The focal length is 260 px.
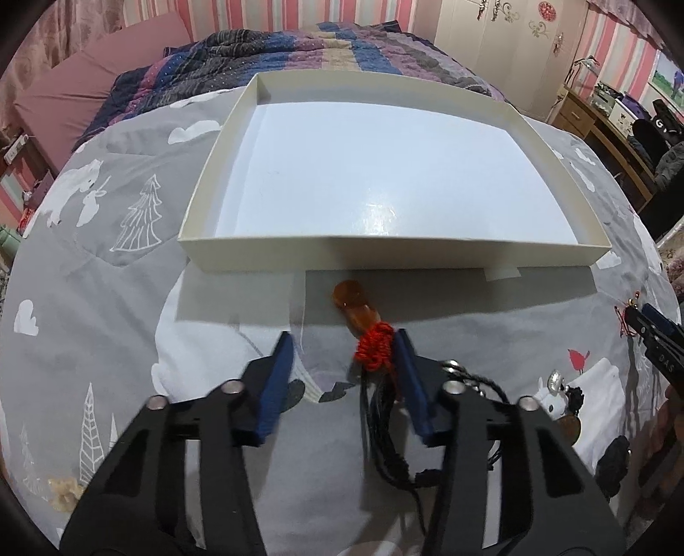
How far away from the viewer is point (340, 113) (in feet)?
0.77

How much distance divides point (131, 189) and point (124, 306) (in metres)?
0.12

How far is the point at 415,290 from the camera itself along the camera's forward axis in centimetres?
14.6

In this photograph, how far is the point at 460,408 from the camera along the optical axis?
2.51 inches

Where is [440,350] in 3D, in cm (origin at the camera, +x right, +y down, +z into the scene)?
(5.3, 4.1, 13.0)

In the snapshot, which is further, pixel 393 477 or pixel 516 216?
pixel 516 216

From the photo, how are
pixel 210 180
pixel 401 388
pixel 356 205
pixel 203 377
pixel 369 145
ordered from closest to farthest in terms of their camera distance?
pixel 401 388 < pixel 203 377 < pixel 210 180 < pixel 356 205 < pixel 369 145

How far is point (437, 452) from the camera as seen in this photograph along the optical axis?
0.10 metres

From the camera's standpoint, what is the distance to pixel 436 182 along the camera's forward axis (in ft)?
0.63

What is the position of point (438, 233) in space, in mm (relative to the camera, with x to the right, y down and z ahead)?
(65, -27, 168)

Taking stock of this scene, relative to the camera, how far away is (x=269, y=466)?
3.81 inches

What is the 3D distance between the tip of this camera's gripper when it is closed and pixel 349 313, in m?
0.01

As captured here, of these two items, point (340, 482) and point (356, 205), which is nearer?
point (340, 482)

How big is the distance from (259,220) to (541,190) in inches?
10.87

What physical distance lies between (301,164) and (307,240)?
0.10m

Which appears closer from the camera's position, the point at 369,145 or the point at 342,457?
the point at 342,457

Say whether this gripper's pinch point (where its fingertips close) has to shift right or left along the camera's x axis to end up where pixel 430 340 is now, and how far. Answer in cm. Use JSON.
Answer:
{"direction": "right", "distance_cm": 4.8}

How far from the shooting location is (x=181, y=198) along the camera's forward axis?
0.558 ft

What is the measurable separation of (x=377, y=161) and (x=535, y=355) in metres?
0.18

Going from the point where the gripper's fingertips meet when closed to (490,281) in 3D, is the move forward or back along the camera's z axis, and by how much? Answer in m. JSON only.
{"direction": "forward", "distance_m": 0.022}

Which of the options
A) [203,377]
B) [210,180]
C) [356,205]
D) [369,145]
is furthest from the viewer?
[369,145]

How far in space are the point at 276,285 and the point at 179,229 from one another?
8.6 cm

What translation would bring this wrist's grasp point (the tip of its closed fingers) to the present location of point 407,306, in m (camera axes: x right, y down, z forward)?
(0.037, -0.016, 0.011)

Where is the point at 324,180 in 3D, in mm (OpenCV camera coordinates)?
(-12, -67, 184)

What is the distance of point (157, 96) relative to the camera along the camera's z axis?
769 mm

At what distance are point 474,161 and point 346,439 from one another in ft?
0.82

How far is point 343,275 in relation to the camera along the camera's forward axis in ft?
0.48
